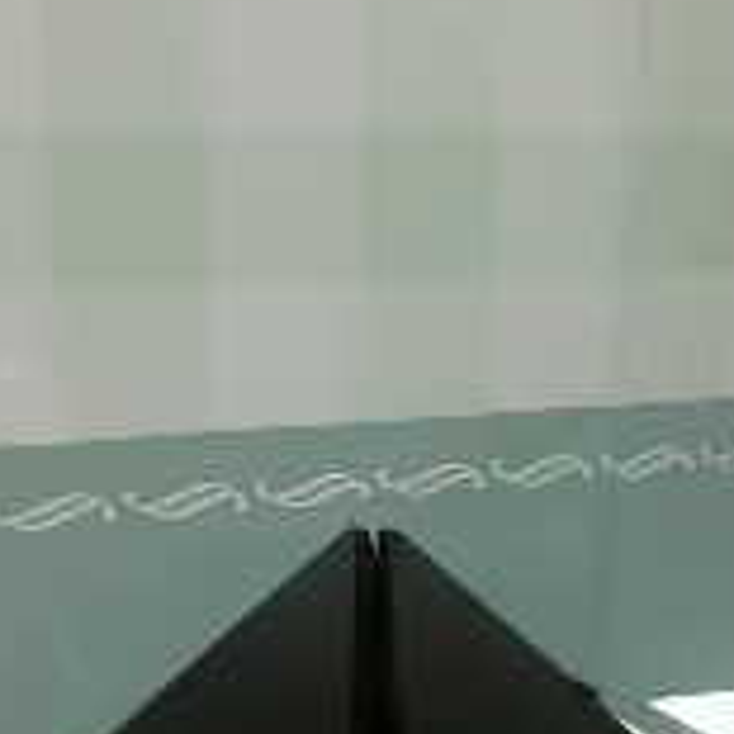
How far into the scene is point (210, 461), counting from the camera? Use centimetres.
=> 30.3 cm or so.
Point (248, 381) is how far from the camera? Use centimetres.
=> That's 30.2 cm.
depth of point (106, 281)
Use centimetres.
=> The camera is 28.7 cm from point (106, 281).
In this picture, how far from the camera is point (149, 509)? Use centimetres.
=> It's about 30.1 cm away.
